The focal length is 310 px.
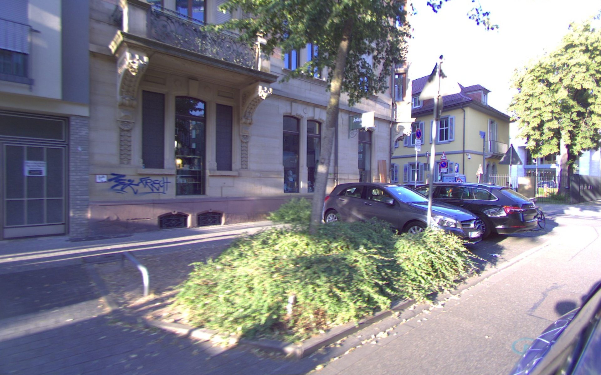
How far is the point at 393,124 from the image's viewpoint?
52.7 feet

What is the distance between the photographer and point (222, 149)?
33.0 feet

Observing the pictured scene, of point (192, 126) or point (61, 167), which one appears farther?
point (192, 126)

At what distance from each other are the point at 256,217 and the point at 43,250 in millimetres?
5833

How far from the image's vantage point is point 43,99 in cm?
701

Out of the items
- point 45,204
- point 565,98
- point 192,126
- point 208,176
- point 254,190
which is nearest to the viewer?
point 45,204

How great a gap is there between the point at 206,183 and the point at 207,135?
1449 mm

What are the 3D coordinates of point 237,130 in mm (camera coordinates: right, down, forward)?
(-1955, -1701, 10296)

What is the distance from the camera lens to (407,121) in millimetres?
15953

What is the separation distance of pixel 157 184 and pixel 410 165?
26.8m

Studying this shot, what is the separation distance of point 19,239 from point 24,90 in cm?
318

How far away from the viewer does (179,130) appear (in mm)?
14083

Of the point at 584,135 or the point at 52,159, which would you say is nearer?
the point at 52,159

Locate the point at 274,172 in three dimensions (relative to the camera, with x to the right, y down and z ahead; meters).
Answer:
(-0.80, -0.39, 11.27)

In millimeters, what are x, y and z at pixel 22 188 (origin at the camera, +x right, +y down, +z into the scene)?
(-6347, 99, 7190)

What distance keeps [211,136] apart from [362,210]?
16.8ft

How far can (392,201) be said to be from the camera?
7403mm

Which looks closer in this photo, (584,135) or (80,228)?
(80,228)

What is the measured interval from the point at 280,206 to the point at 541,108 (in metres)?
23.2

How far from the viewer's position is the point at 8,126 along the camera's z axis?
7009 millimetres

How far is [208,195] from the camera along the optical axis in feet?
31.7

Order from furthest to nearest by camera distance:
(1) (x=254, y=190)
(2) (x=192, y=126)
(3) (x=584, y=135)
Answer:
(3) (x=584, y=135), (2) (x=192, y=126), (1) (x=254, y=190)

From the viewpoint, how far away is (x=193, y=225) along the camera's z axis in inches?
365
